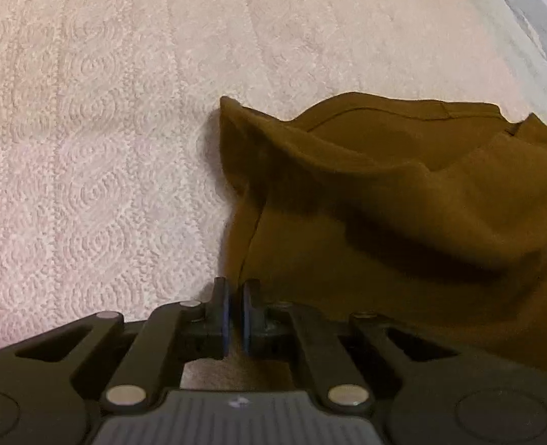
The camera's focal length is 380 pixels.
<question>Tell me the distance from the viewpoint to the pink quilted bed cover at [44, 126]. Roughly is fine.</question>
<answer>15 cm</answer>
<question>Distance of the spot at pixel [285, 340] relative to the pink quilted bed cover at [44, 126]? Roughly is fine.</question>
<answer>14 cm</answer>
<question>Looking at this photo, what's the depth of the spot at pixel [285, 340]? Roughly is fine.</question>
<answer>10 cm</answer>
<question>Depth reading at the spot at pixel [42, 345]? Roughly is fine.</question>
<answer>7 cm</answer>
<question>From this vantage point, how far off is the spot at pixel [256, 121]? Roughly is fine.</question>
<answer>17 cm</answer>
